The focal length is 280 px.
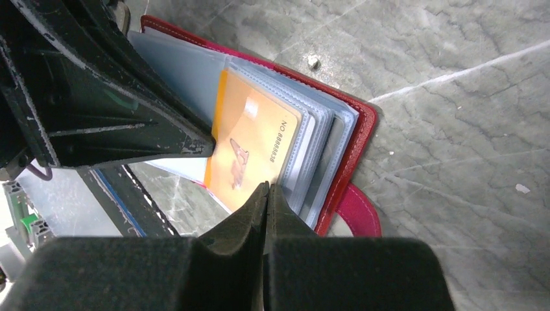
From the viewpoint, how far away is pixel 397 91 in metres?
0.117

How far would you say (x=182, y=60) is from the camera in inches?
6.48

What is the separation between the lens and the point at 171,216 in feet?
0.900

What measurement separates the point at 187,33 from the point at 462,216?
6.91 inches

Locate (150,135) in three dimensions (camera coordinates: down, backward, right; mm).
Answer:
(-11, -157, -73)

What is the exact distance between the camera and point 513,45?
0.092 meters

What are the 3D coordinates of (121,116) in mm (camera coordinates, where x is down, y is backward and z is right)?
(-20, -148, -84)

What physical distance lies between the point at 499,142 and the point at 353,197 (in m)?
0.065

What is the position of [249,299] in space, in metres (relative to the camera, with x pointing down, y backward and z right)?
(0.033, -0.063, -0.007)

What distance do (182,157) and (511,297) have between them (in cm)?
17.6

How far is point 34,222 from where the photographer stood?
2.107 feet

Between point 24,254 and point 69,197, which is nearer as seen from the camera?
point 69,197

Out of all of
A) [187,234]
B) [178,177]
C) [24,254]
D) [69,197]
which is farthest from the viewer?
[24,254]

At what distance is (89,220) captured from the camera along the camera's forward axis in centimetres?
43.4

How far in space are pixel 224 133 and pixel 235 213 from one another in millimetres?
74

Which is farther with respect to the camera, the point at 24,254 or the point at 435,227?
the point at 24,254

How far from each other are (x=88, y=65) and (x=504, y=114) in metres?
0.166

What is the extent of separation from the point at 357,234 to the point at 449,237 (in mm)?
43

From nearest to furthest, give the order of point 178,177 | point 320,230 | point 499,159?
point 499,159 → point 320,230 → point 178,177

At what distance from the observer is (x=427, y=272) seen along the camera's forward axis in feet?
0.100

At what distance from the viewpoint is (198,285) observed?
3.6 cm

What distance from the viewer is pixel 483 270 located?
0.123 m
